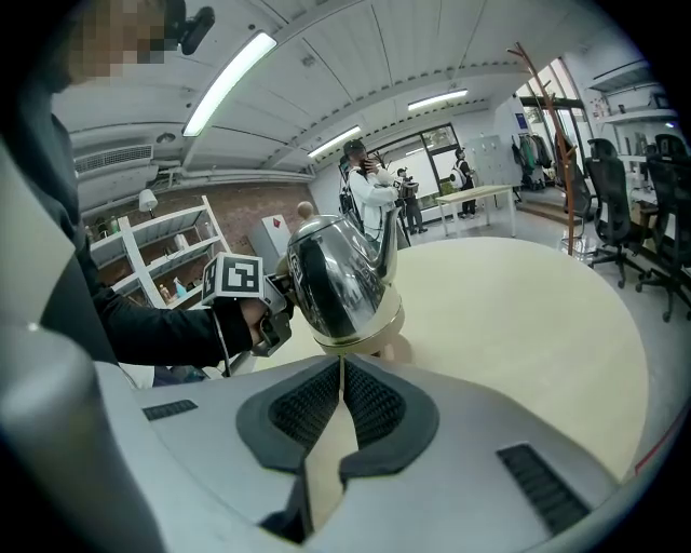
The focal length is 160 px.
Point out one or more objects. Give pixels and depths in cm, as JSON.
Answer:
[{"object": "kettle", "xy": [340, 277], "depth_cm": 19.3}]

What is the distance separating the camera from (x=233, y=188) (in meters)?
2.61

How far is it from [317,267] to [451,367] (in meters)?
0.26

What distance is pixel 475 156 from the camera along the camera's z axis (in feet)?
9.49

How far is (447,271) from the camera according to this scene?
47.6 centimetres

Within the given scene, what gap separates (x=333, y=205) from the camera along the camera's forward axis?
4915 mm

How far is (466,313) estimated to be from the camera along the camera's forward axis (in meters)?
0.30

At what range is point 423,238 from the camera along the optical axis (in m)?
3.27

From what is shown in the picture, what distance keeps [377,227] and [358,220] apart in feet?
0.59

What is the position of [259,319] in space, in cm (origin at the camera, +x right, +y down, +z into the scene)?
(-13.3, 7.3, 23.5)

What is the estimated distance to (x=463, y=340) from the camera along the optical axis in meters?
0.25

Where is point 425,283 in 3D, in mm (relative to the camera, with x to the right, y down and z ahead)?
(253, 34, 473)

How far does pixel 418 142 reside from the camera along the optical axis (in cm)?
359.7

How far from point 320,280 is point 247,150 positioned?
3.57m

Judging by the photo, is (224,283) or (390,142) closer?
(224,283)

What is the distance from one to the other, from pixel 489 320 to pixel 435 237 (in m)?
3.34

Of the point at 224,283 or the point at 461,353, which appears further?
the point at 461,353

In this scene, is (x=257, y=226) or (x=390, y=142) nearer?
(x=257, y=226)
